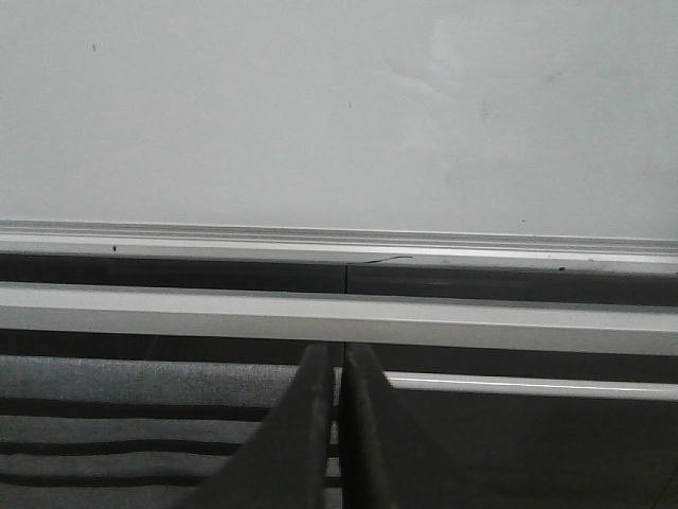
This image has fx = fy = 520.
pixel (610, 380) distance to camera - 32.0 centimetres.
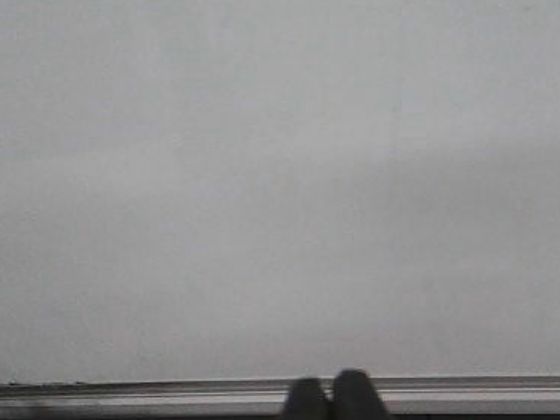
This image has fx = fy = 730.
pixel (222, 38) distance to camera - 23.0 centimetres.
